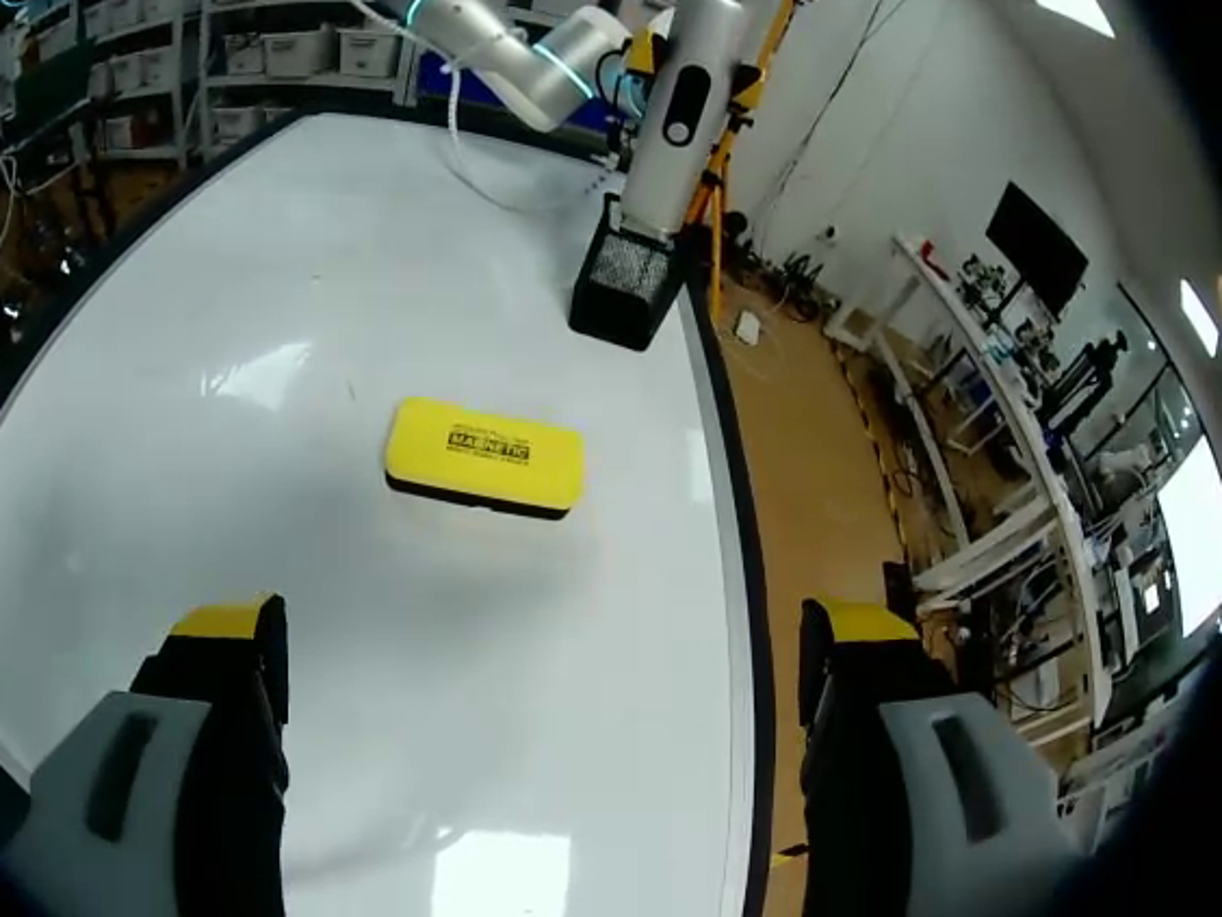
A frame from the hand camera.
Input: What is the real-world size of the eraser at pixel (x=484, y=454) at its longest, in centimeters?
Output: 11.5 cm
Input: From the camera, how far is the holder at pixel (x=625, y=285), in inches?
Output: 13.5 in
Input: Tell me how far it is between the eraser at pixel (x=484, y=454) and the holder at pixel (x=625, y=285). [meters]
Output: 0.178 m
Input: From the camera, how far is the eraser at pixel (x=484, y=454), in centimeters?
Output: 25.4 cm
